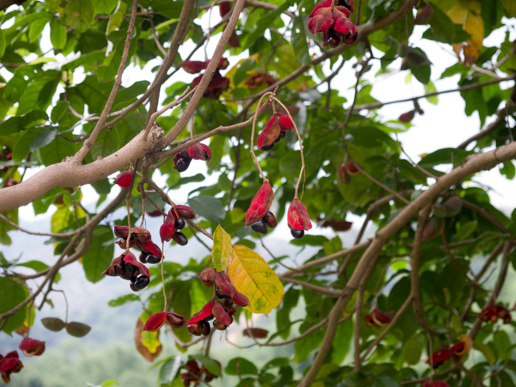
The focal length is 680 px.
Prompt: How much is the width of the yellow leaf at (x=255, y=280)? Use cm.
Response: 5.2 cm

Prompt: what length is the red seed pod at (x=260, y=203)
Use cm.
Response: 6.0 cm

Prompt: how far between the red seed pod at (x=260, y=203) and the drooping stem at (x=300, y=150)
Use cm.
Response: 10.7 cm

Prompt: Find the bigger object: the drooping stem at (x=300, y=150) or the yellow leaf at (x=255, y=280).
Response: the drooping stem

